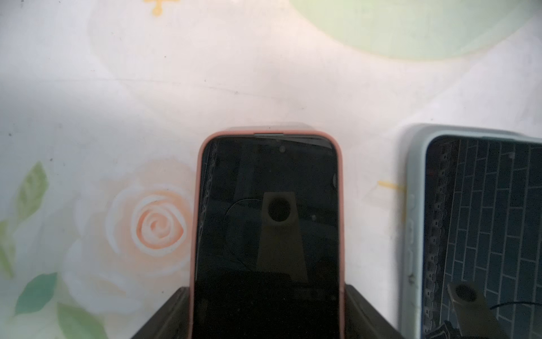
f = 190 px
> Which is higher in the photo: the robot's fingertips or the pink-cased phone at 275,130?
In the photo, the pink-cased phone at 275,130 appears higher than the robot's fingertips.
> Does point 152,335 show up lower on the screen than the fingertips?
Yes.
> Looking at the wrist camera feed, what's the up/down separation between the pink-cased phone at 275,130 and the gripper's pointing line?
You need 6.4 centimeters up.
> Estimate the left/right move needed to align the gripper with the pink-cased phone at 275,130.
It's 0.6 centimeters to the right.
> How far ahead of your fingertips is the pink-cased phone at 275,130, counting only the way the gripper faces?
Approximately 4.2 centimeters.
